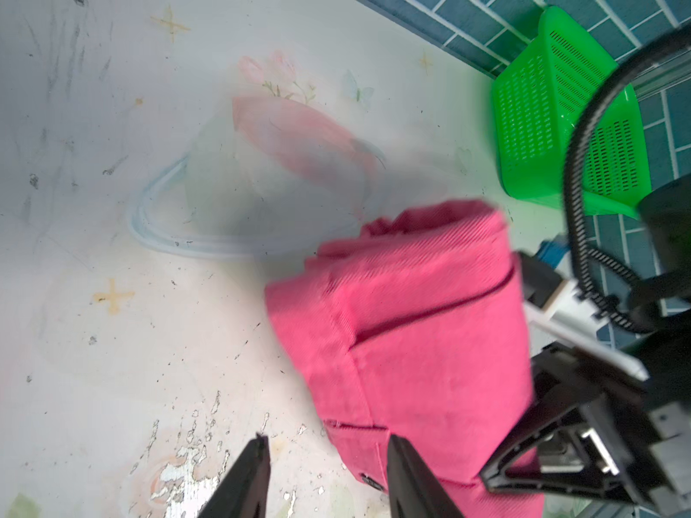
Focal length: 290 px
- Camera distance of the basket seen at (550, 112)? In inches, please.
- Around 17.2 inches.
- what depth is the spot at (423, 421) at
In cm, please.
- Around 15.9 centimetres.
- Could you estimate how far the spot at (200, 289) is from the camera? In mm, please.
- Around 229 millimetres.
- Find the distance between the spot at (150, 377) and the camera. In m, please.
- Around 0.202 metres.
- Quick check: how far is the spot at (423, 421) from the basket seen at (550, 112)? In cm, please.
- Around 45.9 centimetres.
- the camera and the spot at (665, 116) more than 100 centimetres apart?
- Nope.
